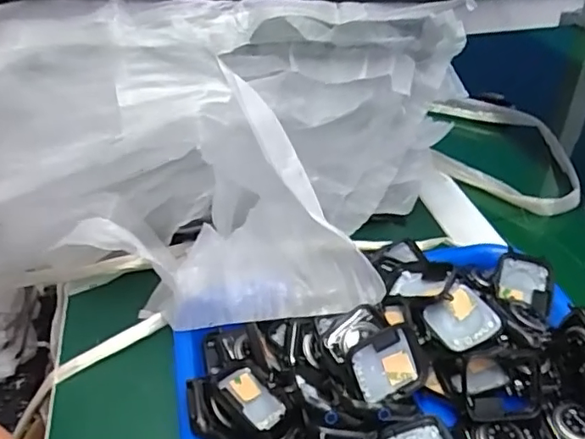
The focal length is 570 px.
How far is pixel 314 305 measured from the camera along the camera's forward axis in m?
0.33

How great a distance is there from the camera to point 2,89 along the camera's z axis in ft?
1.16

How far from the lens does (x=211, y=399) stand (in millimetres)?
307

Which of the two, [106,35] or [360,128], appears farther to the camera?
[360,128]

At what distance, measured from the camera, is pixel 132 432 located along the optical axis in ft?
1.17

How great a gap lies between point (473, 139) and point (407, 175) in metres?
0.22

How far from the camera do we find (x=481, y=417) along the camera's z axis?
1.018 feet

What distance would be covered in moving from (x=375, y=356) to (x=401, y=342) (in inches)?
0.71

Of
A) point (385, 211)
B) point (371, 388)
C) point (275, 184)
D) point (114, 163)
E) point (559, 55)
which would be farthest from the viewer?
point (559, 55)

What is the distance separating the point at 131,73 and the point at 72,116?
5.5cm

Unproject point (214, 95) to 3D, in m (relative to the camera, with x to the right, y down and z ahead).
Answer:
(-0.044, -0.070, 0.320)

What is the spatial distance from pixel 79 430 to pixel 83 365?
0.131 ft

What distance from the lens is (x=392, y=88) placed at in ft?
1.18

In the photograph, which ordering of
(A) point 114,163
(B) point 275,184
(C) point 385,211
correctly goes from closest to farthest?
(A) point 114,163 → (B) point 275,184 → (C) point 385,211

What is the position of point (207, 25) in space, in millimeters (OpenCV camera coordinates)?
(-49, -111, 325)

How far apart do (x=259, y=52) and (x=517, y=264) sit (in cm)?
21.3

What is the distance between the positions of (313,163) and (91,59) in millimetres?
170

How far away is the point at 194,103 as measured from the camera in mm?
316

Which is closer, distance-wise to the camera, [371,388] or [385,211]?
[371,388]

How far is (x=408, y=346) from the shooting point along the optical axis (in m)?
0.31

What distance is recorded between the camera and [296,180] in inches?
13.18

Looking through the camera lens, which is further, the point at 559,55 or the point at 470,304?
the point at 559,55

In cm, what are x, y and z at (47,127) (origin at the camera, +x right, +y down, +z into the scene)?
(-15.3, -5.7, 35.4)
